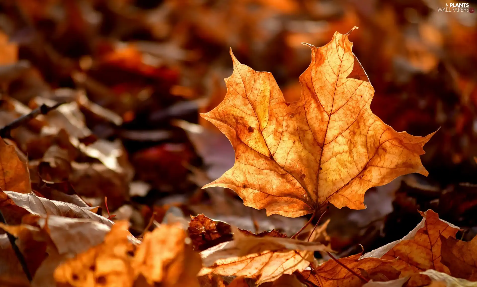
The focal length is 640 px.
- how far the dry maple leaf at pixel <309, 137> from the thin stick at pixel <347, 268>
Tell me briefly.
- I get 6.0 cm.
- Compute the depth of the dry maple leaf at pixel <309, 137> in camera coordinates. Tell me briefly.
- Looks like 28.0 cm.
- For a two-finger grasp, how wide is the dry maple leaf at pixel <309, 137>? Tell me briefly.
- Roughly 9.8 cm.
